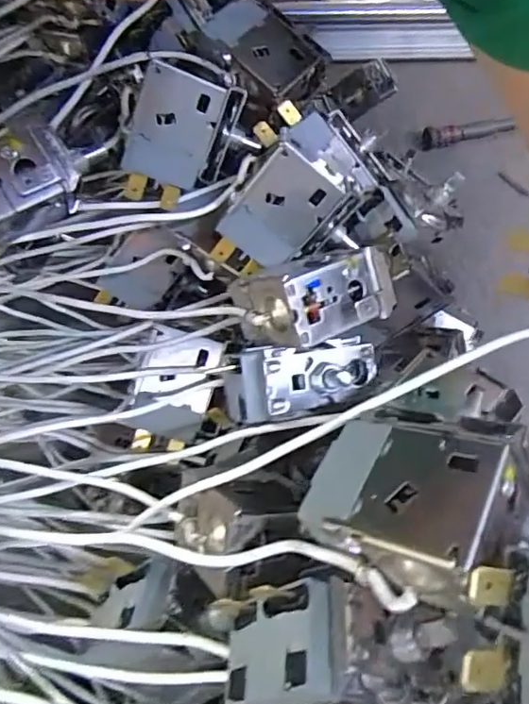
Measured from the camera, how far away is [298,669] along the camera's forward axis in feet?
0.43

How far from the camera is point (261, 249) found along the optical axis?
0.21 m

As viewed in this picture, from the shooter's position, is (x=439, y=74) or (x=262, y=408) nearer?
(x=262, y=408)

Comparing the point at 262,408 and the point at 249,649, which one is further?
the point at 262,408

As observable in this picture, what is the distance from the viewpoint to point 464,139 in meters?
0.40

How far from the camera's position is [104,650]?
18.4 cm

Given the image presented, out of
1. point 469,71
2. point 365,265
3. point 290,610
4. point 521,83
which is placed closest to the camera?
point 290,610

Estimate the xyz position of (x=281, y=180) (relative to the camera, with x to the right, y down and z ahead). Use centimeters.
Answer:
(0.6, -6.2, 19.4)

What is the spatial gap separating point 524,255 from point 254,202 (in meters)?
0.28

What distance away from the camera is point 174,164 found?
217mm

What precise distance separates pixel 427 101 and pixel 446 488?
0.37m

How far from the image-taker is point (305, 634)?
13.4cm

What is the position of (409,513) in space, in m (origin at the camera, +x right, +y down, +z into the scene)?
(0.031, 0.034, 0.119)

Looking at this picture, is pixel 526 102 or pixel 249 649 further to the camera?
pixel 526 102

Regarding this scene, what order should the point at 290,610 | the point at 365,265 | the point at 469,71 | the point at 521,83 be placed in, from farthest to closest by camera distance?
the point at 469,71 → the point at 521,83 → the point at 365,265 → the point at 290,610

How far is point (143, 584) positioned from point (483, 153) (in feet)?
1.22

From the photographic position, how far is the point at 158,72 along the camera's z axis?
0.648 feet

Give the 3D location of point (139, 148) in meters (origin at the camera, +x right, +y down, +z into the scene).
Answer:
(-0.048, -0.079, 0.210)

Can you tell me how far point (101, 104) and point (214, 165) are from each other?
0.210 feet

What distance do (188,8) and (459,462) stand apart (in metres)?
0.22

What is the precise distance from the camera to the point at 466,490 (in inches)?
4.52

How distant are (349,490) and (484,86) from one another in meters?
0.38

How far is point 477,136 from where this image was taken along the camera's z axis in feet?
1.30
